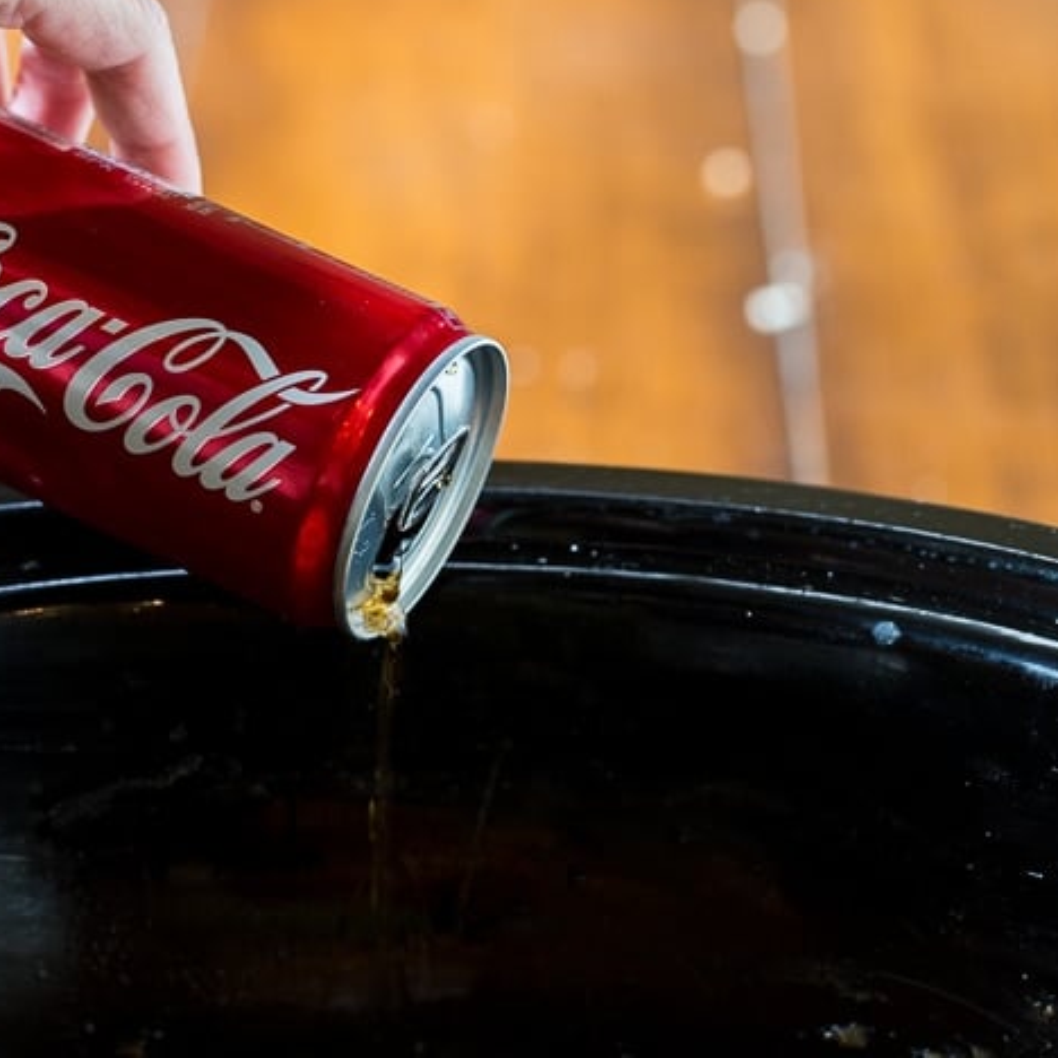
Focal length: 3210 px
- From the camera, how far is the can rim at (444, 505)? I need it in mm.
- 514 millimetres
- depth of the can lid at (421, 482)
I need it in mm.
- 503 millimetres
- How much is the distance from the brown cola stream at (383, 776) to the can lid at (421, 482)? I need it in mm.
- 56 millimetres
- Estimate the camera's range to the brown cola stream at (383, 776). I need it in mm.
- 530 millimetres
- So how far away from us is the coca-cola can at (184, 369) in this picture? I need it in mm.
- 483 millimetres
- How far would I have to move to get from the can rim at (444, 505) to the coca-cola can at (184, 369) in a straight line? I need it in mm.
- 55 millimetres
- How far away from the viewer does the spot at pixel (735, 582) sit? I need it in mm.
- 518 millimetres
